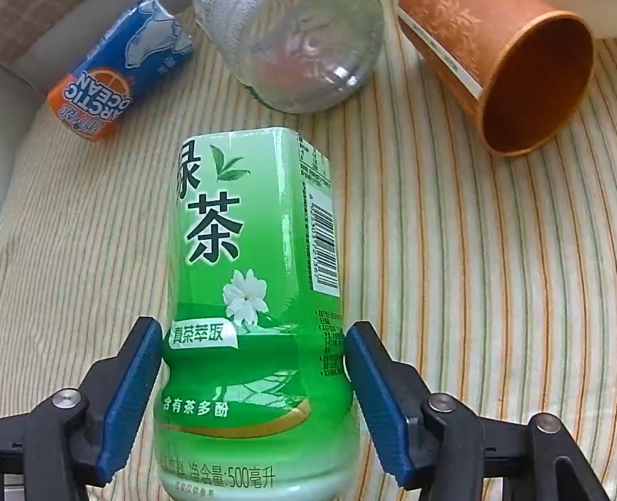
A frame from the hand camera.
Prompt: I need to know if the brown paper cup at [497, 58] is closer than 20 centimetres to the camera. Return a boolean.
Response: true

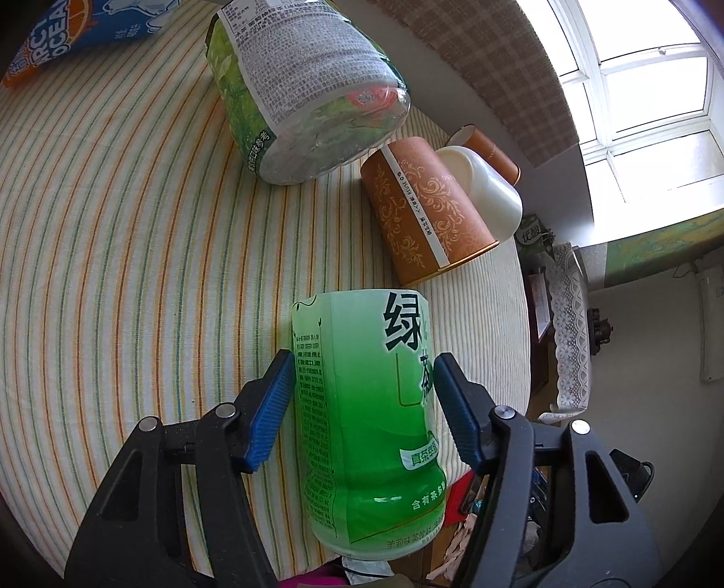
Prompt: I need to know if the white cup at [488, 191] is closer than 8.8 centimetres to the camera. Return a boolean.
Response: false

